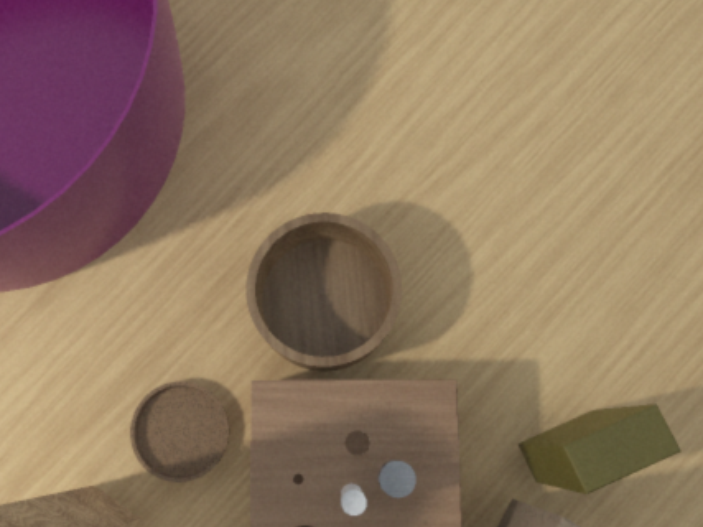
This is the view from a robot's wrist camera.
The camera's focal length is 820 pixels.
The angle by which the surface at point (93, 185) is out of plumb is 2 deg.
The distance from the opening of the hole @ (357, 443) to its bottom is 0.5 cm.
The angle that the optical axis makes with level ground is 78 deg.
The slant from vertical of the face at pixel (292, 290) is 90 deg.
